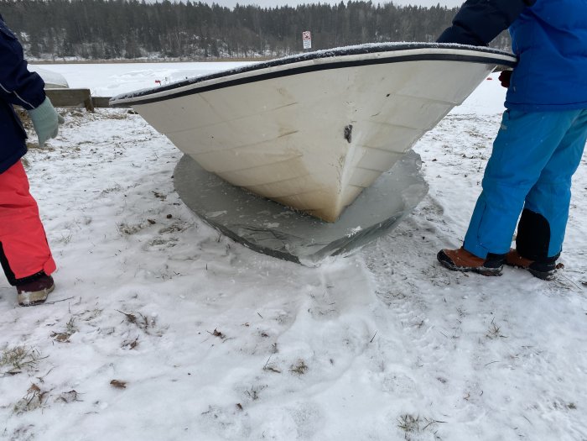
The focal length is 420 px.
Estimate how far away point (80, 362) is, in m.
1.236
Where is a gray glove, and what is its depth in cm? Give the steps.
Location: (45, 121)
Edges: (44, 144), (45, 98)
Apparent span = √((45 - 44)² + (144 - 98)²) = 46 px
Real span ≈ 16.3 cm
Distance = focal length · real span / apparent span = 420 · 16.3 / 46 = 148.8 cm
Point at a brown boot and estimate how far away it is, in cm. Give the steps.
Location: (471, 261)
Edges: (436, 257), (502, 266)
Apparent span = √((502 - 436)² + (266 - 257)²) = 67 px
Real span ≈ 26.1 cm
Distance = focal length · real span / apparent span = 420 · 26.1 / 67 = 163.6 cm
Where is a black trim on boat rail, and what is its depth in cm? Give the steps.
Location: (311, 67)
Edges: (110, 101), (509, 54)
Apparent span = √((509 - 110)² + (101 - 54)²) = 402 px
Real span ≈ 127.5 cm
Distance = focal length · real span / apparent span = 420 · 127.5 / 402 = 133.2 cm
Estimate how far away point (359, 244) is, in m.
1.841
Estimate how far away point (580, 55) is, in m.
1.323
